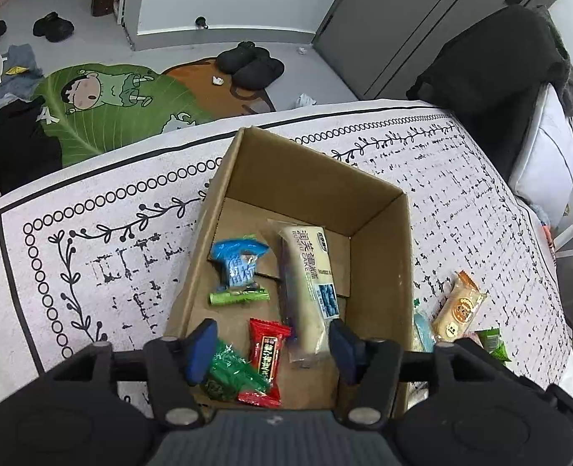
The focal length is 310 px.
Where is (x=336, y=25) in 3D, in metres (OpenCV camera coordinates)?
(0.256, -1.036, 1.288)

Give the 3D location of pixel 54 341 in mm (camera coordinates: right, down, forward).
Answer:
(-184, 84, 186)

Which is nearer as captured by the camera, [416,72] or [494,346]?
[494,346]

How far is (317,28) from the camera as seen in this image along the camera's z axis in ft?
4.461

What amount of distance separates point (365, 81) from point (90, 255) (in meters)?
1.396

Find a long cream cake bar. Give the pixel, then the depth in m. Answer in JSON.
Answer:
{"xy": [308, 282], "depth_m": 0.253}

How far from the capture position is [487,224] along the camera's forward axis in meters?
0.466

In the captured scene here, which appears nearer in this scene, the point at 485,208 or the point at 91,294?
the point at 91,294

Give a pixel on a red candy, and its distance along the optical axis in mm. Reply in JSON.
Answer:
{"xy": [266, 355], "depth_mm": 231}

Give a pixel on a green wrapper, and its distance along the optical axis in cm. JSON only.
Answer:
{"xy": [231, 374], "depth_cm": 19.4}

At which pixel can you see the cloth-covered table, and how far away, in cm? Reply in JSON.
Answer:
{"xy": [68, 240], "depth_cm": 22.1}

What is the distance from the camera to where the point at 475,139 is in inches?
23.21

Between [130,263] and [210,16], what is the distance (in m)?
1.214

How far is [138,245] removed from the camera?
25.0 cm

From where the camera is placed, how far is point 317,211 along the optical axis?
306 millimetres

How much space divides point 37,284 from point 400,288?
0.297m

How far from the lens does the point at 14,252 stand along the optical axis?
191 mm

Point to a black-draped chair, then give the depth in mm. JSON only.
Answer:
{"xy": [494, 77], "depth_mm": 474}

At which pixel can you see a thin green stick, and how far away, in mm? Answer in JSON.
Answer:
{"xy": [239, 296], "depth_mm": 252}

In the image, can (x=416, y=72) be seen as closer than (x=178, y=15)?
No

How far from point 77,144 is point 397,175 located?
82.9 cm

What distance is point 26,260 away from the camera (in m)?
0.195

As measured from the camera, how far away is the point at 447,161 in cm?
50.1
